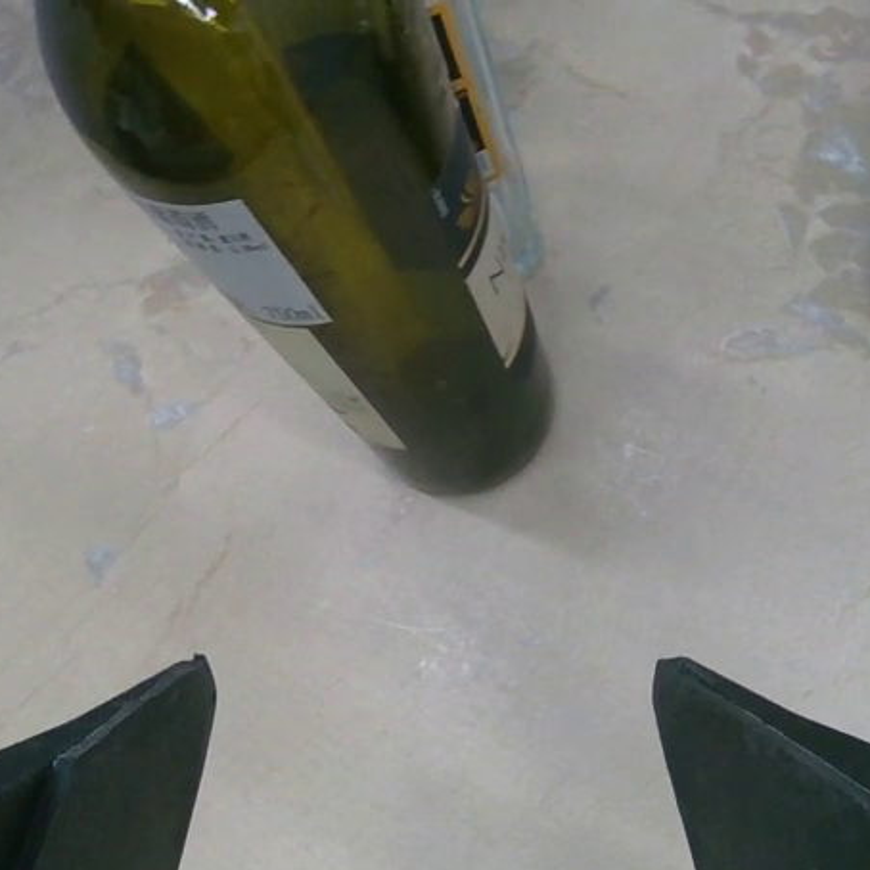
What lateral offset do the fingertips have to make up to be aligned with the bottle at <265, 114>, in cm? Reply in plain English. Relative to the jaws, the side-to-side position of the bottle at <265, 114> is 3.0 cm left.
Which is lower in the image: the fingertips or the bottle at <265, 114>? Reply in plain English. In the image, the fingertips appear lower than the bottle at <265, 114>.
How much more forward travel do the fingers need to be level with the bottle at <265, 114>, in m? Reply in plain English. The approach-axis offset between the TCP and the bottle at <265, 114> is 0.072 m.
